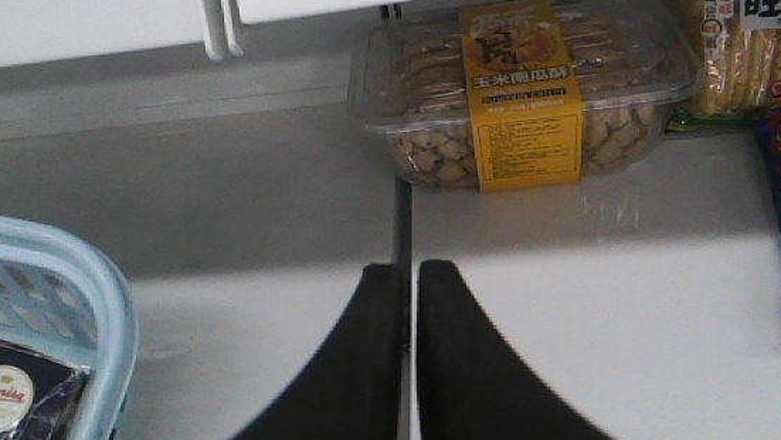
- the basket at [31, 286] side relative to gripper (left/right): Left
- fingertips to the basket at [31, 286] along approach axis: 194 mm
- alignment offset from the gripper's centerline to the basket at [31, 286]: Left by 180 mm, down by 117 mm
